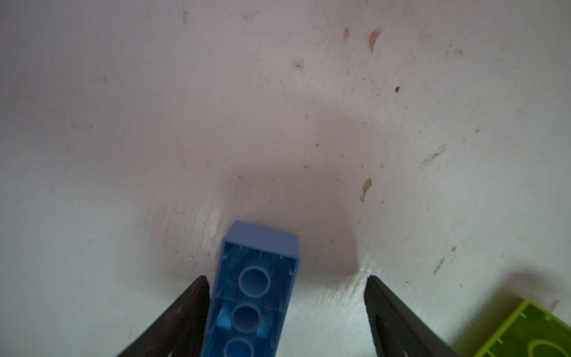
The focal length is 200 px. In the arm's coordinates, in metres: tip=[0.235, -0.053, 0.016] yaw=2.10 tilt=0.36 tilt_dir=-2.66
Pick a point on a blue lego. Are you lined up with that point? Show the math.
Blue lego: at (258, 262)
Spot straight below the gripper: (285, 291)
Error right in the image ≈ -0.010 m
Error up in the image ≈ 0.020 m
Image right, in the arm's axes = (cos(yaw), sin(yaw)) = (cos(2.10), sin(2.10)) = (-0.505, 0.863)
Image up, in the arm's axes = (-sin(yaw), cos(yaw)) = (-0.863, -0.505)
Move = error right · image right + error up · image up = -0.010 · (-0.505, 0.863) + 0.020 · (-0.863, -0.505) = (-0.012, -0.019) m
Goal = tip + move = (0.235, -0.053) + (-0.012, -0.019) = (0.223, -0.072) m
Distance to move = √((-0.012)² + (-0.019)²) = 0.022 m
Lined up (within 0.02 m)? 0.022 ≥ 0.02, so no
